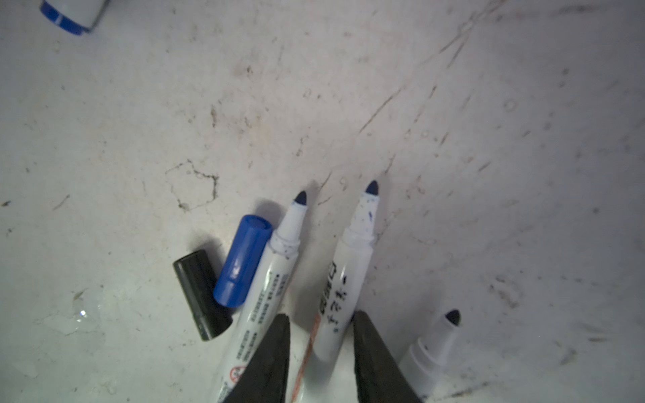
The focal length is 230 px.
> Looking at the image, is the black pen cap at (196, 274) situated on the gripper's left or right?
Left
> What is the depth gap between the gripper fingertips and the black pen cap at (196, 274), along the approach direction only?
Roughly 0.9 centimetres
> Which side of the fingers is the blue pen cap at (254, 230) on, and how far over?
Left: 2.6 centimetres
> Quick check: fingertips to the blue pen cap at (254, 230), along the approach axis, how far?
Roughly 1.2 centimetres
